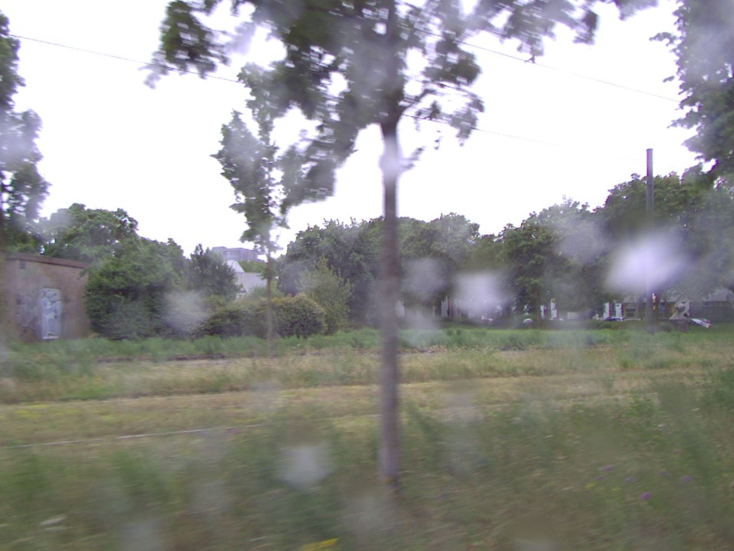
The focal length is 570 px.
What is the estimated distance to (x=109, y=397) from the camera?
9328 millimetres

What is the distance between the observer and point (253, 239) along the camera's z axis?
14490mm

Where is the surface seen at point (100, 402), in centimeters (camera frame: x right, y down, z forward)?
(-420, 192, 868)

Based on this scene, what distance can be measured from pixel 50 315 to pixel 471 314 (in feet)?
193

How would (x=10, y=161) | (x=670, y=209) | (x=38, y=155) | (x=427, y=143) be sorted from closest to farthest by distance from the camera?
(x=427, y=143), (x=10, y=161), (x=38, y=155), (x=670, y=209)

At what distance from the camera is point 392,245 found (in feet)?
12.1

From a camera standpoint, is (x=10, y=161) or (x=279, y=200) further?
(x=279, y=200)

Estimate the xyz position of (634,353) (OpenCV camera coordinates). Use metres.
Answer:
(8.26, 2.33, 18.60)

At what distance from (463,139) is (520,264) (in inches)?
1790

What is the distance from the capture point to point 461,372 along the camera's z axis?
14.3 meters

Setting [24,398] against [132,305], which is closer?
[24,398]

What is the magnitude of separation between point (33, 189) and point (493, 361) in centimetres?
1151

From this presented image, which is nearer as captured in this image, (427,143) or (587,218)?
(427,143)

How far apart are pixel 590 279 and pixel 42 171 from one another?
50.4m

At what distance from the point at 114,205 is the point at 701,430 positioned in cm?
3464

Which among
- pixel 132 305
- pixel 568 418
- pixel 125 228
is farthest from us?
pixel 125 228

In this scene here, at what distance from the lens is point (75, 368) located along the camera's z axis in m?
11.3

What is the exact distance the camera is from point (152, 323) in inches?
902

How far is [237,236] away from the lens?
42.5 ft

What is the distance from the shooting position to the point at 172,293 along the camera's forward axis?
79.2 ft

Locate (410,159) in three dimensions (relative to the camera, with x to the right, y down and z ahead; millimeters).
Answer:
(285, -743, 3919)

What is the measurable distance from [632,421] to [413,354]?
29.6 ft

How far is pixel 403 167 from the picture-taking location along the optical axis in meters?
4.03
